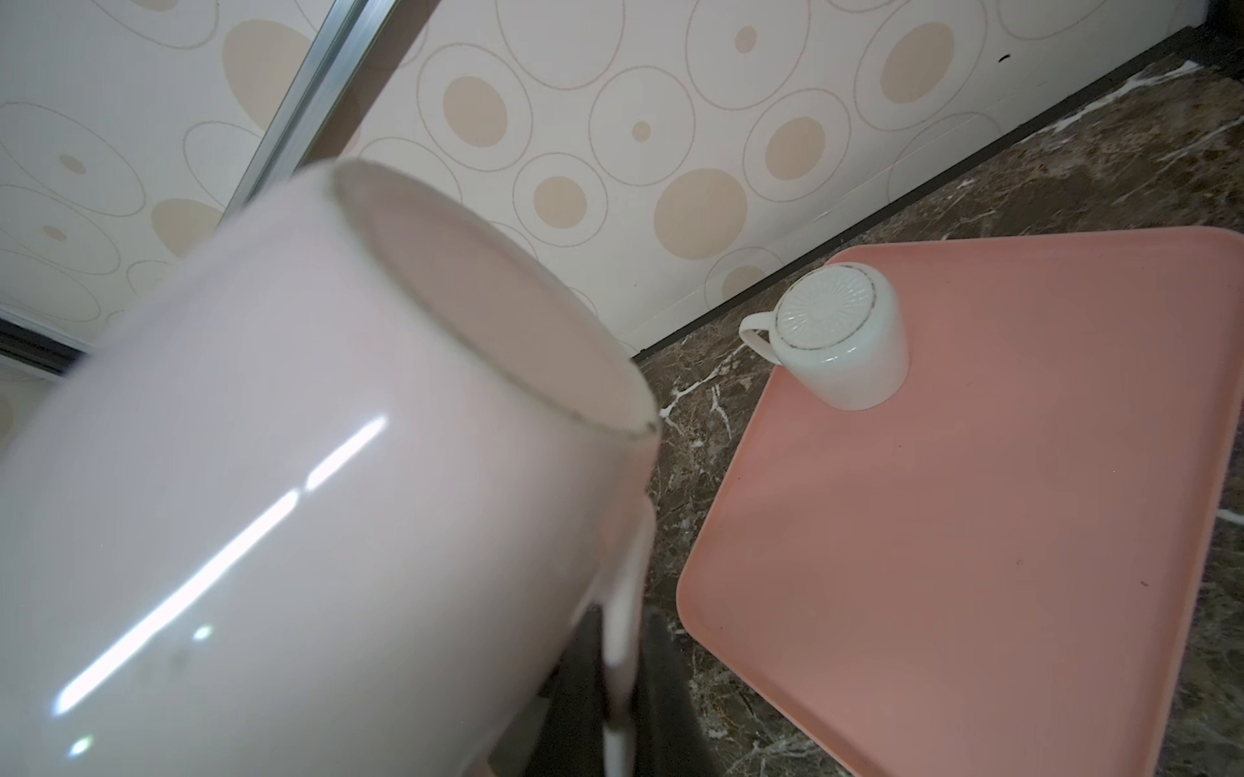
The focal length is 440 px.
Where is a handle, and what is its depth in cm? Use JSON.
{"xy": [762, 322], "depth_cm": 37.7}
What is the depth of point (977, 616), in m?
0.266
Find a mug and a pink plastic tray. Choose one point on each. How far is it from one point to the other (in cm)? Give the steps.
Mug: pixel (836, 330), depth ≈ 31.8 cm
Pink plastic tray: pixel (943, 570), depth ≈ 28.5 cm
Difference across the image ≈ 16.1 cm
Depth difference = 31.8 − 28.5 = 3.3 cm
Total distance = √(difference across the image² + depth difference²) = √(16.1² + 3.3²) = 16.4 cm
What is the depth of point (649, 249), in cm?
52.4
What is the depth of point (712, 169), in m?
0.453
